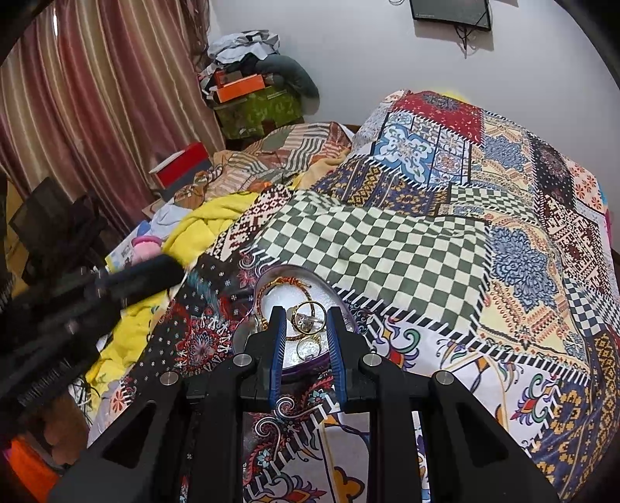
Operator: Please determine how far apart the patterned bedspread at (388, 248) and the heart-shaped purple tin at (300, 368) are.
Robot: 14.0 cm
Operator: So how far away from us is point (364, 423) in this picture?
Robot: 14.2 cm
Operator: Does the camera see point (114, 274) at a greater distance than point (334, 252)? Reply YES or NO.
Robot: NO
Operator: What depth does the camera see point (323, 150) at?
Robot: 83.4 cm
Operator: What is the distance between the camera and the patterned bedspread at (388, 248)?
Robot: 22.6 cm
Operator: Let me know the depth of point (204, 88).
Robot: 127.4 cm
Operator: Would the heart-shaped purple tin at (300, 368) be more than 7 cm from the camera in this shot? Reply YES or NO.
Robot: YES
